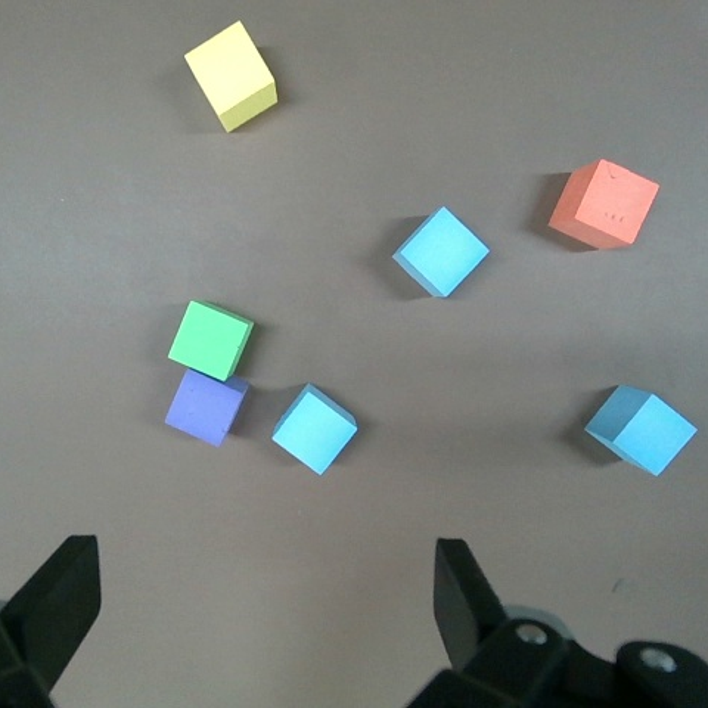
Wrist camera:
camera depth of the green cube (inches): 21.6
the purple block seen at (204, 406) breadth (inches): 2.4
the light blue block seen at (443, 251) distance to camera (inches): 21.3
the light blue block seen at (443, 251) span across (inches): 2.6
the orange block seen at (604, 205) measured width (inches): 3.2
